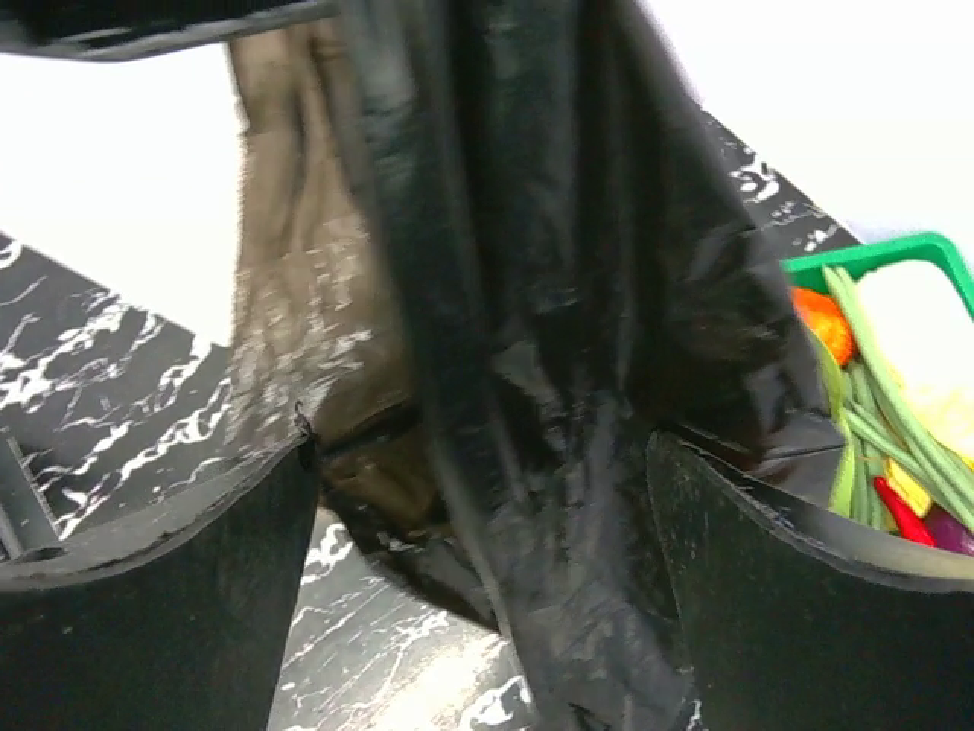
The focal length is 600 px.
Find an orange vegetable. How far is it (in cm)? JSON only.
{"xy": [819, 312], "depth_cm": 44.7}
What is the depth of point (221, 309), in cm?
39.1
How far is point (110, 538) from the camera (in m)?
0.09
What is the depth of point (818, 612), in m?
0.07
